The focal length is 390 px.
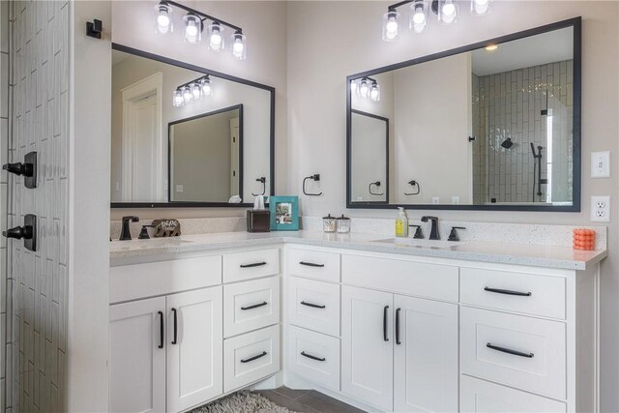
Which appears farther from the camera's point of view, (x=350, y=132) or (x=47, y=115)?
(x=350, y=132)

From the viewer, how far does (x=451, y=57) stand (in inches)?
86.9

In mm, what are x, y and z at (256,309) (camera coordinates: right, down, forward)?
(-291, 572, 2137)

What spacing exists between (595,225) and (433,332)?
34.8 inches

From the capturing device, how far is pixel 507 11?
6.59 ft

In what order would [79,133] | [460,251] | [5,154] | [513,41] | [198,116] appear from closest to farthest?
[79,133]
[5,154]
[460,251]
[513,41]
[198,116]

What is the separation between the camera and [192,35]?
240 centimetres

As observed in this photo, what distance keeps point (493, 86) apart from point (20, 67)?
2.08m

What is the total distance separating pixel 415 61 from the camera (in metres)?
2.35

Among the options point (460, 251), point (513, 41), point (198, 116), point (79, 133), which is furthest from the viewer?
point (198, 116)

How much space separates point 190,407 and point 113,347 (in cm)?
51

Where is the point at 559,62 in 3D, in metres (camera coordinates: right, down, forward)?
(1.19, -0.69, 1.85)

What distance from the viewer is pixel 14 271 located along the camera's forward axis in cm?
130

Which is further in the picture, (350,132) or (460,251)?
(350,132)

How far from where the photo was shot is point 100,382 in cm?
101

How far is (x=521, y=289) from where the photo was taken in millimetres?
1473

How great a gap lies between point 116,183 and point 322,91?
153 centimetres

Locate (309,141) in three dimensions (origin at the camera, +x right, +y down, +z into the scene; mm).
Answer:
(-4, -490, 2922)

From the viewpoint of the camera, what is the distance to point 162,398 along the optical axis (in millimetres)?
1743

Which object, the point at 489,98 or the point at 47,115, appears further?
the point at 489,98

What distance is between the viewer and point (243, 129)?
2727 mm

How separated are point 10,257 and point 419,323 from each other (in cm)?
161

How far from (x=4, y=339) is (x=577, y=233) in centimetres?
228
